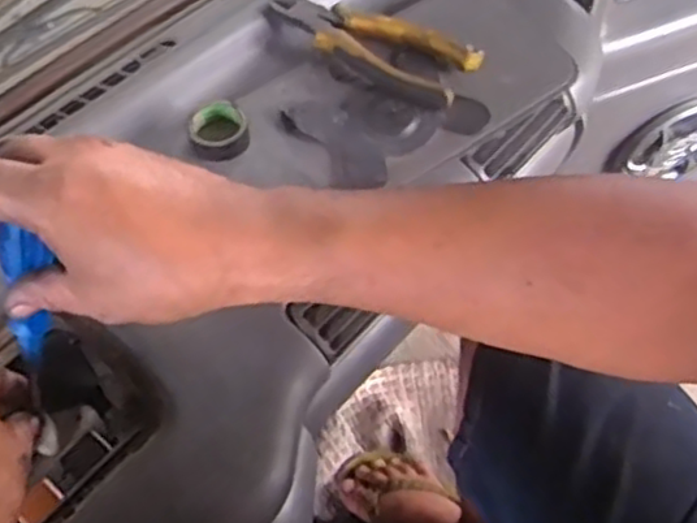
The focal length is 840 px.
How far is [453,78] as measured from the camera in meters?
0.601

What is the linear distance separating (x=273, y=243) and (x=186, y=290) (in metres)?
0.046

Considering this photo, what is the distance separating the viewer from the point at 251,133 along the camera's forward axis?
586 mm

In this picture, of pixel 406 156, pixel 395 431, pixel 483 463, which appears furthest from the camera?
pixel 395 431

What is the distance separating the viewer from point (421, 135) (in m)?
0.576

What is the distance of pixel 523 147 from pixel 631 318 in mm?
258

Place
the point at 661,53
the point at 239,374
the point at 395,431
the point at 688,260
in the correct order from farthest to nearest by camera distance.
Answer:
the point at 661,53 > the point at 395,431 > the point at 239,374 > the point at 688,260

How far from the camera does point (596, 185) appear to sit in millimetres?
373

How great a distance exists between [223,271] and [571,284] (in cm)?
15.6

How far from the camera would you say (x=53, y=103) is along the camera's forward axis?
631 millimetres

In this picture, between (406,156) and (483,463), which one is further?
(483,463)

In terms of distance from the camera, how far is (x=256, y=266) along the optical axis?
38.0 centimetres

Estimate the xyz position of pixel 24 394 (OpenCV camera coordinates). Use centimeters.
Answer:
(-20.0, 8.2, 52.0)

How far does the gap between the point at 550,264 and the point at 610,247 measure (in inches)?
1.03

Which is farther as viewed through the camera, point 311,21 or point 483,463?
point 483,463

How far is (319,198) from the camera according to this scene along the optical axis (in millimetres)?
398

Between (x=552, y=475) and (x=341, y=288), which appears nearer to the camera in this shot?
(x=341, y=288)

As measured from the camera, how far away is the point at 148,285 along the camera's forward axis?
0.382m

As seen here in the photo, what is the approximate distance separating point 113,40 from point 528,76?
1.091ft

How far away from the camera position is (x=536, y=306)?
379mm

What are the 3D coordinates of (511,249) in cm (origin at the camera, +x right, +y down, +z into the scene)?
(7.2, -0.5, 36.9)

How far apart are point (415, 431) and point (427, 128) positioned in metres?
0.633

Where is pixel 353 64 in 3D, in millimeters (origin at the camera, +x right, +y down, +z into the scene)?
(3, -140, 599)
